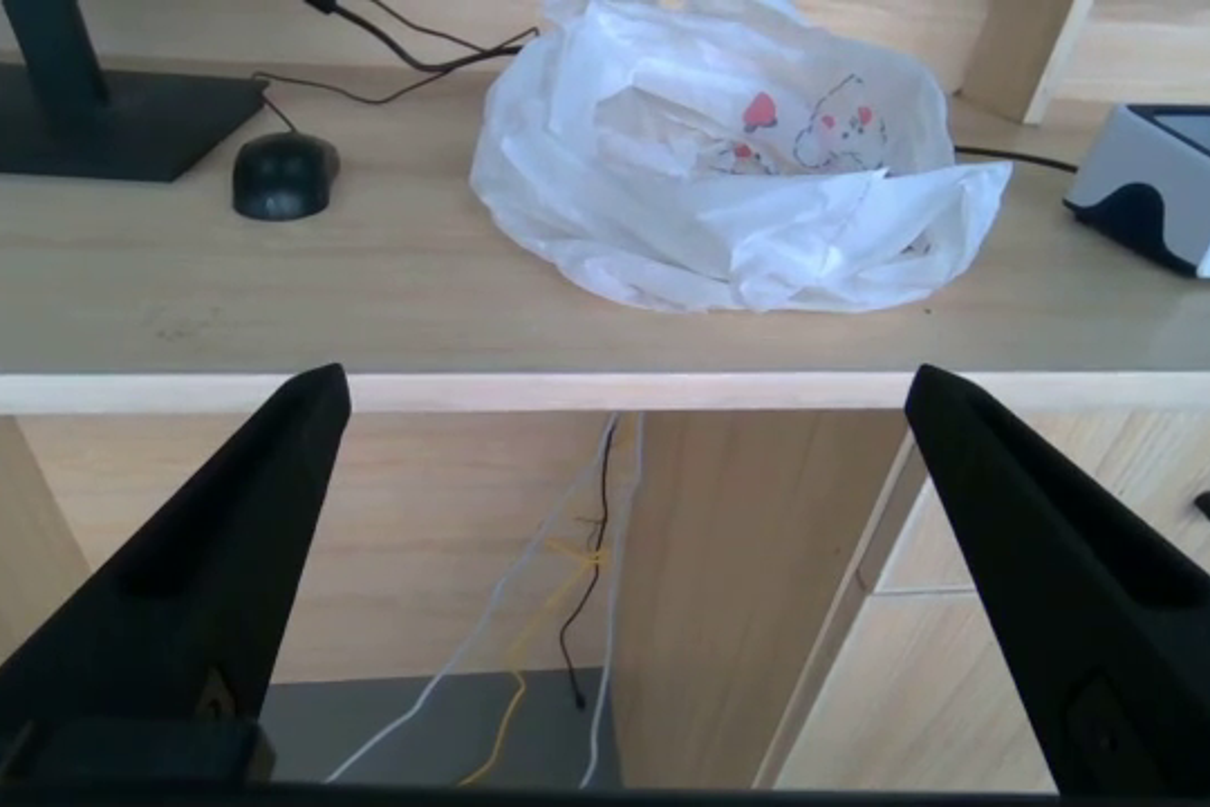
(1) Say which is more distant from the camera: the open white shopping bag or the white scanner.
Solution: The open white shopping bag, by depth.
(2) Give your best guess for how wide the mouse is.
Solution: About 53 millimetres.
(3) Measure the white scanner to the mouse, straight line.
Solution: My estimate is 502 millimetres.
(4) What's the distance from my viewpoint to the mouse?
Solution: Roughly 398 millimetres from the viewpoint.
